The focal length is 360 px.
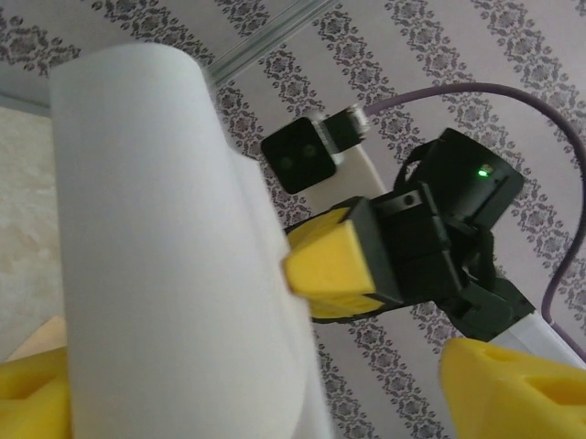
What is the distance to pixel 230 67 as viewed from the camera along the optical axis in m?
0.764

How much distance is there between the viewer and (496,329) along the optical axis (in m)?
0.286

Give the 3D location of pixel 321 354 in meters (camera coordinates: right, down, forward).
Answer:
(0.077, 0.291, 0.793)

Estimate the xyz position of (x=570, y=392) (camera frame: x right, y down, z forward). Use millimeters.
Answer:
(56, 34, 71)

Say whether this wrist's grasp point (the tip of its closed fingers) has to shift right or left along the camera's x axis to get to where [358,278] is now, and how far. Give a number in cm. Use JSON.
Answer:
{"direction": "right", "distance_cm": 3.1}

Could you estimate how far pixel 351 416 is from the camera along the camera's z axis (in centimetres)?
79.6

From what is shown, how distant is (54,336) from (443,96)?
74.0 cm

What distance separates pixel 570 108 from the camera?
0.663 meters

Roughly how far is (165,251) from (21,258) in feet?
1.360

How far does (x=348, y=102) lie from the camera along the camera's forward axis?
74.1 centimetres

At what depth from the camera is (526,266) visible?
0.705m

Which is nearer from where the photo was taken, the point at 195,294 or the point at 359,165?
the point at 195,294

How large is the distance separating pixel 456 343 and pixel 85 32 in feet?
1.990

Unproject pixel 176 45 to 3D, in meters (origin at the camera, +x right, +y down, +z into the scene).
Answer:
(-0.198, -0.317, 0.639)

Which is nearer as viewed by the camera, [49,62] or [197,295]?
[197,295]

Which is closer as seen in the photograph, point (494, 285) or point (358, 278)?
point (358, 278)

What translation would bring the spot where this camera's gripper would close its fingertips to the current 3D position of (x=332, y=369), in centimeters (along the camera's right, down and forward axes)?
(10.1, 29.2, 70.0)

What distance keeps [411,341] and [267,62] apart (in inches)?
25.96

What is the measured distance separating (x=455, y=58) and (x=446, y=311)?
0.598 metres

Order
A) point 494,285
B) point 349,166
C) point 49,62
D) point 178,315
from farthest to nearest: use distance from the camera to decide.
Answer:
1. point 49,62
2. point 494,285
3. point 349,166
4. point 178,315

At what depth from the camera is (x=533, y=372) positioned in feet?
0.238

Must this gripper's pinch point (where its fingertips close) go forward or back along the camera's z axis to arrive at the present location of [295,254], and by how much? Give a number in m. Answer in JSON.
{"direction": "forward", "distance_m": 0.062}

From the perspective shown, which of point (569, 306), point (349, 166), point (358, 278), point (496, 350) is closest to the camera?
point (496, 350)

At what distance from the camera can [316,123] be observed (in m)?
0.219

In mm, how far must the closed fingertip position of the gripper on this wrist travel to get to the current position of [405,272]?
128

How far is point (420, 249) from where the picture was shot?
0.202m

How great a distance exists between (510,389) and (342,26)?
2.596ft
